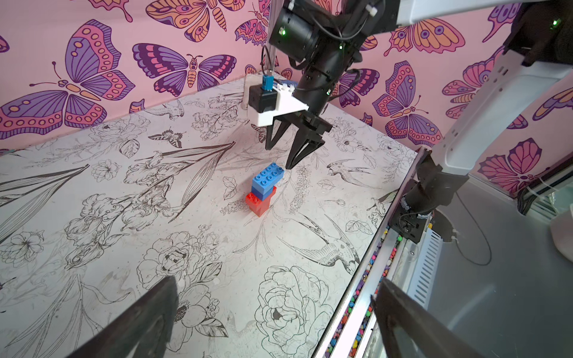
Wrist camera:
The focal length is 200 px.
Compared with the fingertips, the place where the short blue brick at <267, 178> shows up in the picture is higher.
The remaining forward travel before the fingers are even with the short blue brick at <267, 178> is 0.280 metres.
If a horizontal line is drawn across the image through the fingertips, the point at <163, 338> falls below it.
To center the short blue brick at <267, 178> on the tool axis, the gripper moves 0.020 metres to the left and 0.092 metres down.
